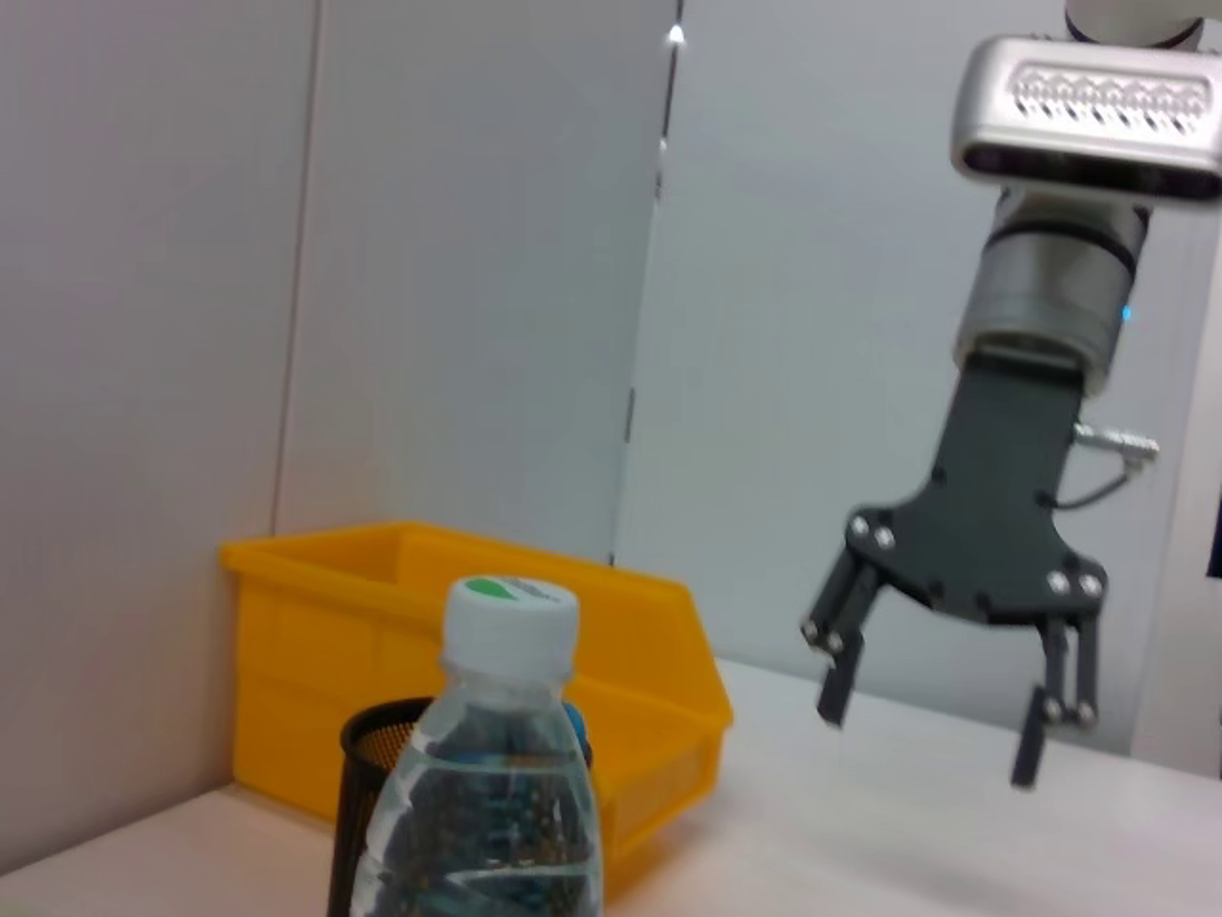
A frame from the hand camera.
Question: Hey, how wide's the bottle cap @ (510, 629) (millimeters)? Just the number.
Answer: 31

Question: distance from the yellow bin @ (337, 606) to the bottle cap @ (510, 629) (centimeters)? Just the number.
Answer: 27.6

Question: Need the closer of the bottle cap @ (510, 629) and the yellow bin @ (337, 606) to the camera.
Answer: bottle cap

